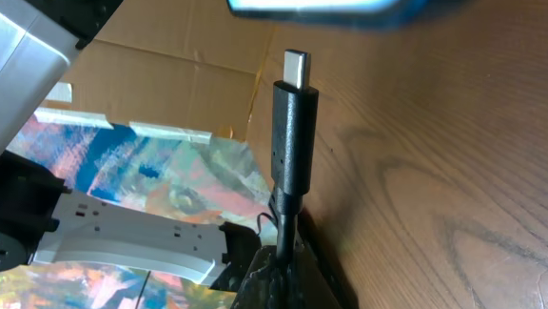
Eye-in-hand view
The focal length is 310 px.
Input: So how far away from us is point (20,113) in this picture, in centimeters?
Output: 21.4cm
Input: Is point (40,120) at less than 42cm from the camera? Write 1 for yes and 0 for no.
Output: 0
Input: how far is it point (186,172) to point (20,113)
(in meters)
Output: 0.794m
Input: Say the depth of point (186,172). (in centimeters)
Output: 99.7cm
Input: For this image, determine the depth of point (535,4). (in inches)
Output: 9.3in
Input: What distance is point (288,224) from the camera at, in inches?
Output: 3.4in
